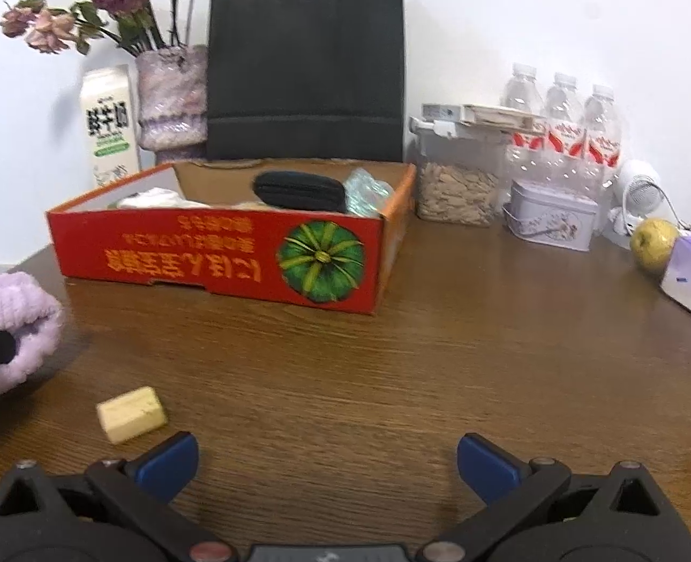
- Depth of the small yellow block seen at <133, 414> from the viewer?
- 16.3 cm
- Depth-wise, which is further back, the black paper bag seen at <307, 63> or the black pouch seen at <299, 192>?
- the black paper bag
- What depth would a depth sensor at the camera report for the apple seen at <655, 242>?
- 36.6 cm
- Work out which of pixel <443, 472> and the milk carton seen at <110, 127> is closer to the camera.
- pixel <443, 472>
